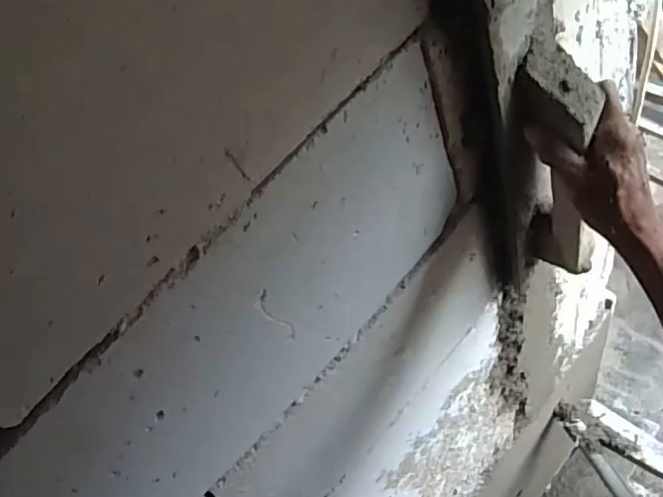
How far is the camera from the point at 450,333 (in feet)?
2.179

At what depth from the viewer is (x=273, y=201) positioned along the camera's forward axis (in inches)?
13.95

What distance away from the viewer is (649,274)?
1.368 ft

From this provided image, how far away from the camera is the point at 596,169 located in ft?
1.384

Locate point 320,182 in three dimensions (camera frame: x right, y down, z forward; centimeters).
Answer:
(-0.7, -4.1, 37.7)

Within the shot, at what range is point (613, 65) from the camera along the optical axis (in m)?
0.662

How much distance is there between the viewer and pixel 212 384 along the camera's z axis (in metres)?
0.401

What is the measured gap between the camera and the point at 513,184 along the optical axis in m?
0.508

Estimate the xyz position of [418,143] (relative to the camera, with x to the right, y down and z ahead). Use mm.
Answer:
(62, -75, 432)

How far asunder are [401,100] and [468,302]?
324 mm

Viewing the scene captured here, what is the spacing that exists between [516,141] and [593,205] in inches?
3.18

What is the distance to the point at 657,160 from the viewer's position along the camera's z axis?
3409 millimetres

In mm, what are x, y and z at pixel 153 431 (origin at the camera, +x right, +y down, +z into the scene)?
(-116, 124, 380)

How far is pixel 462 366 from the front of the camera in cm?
74.9
